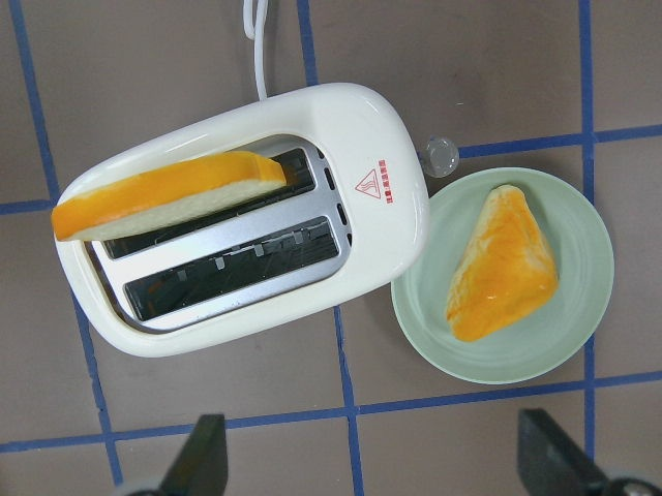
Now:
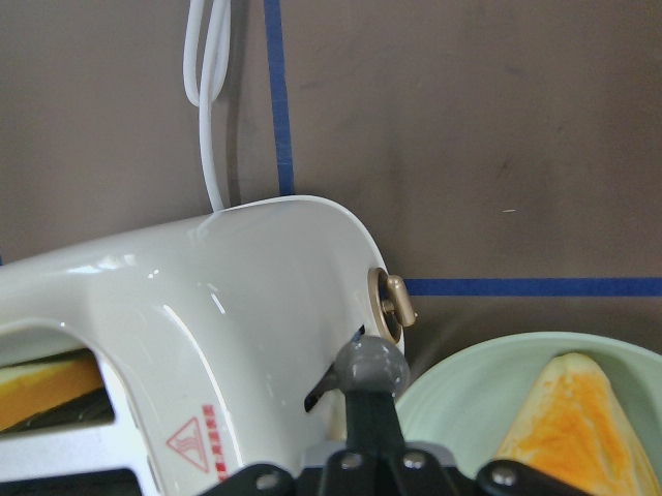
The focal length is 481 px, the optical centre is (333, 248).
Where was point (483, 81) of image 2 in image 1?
[441, 22]
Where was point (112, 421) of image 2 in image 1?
[313, 188]
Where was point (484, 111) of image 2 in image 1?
[442, 41]
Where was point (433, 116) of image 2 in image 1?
[412, 45]
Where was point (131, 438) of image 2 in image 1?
[326, 196]
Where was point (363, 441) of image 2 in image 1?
on the gripper
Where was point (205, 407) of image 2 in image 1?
[380, 162]
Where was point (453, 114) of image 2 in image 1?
[424, 43]
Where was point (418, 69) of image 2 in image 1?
[401, 15]
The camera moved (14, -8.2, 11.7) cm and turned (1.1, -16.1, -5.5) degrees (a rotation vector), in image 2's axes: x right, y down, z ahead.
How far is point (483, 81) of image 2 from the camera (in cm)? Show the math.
Same point in image 1: (441, 22)
Lens distortion: small
With the camera's turn undone = (441, 22) rotated by (-1.1, 16.1, 5.5) degrees = (619, 27)
Parallax in x = 619 - 483 = 136 px
Pixels from centre = 619 - 333 = 286 px
Depth = (focal length * move right - pixels from centre * move ahead) / parallax = (481 * 14 - 286 * 11.7) / 136 = (6734 - 3346.2) / 136 = 3387.8 / 136 = 24.9 cm
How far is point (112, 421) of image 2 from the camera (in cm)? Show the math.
Same point in image 1: (313, 188)
Lens distortion: small
With the camera's turn undone = (313, 188) rotated by (-1.1, 16.1, 5.5) degrees = (456, 201)
Parallax in x = 456 - 112 = 344 px
Pixels from centre = 456 - 333 = 123 px
Depth = (focal length * move right - pixels from centre * move ahead) / parallax = (481 * 14 - 123 * 11.7) / 344 = (6734 - 1439.1) / 344 = 5294.9 / 344 = 15.4 cm
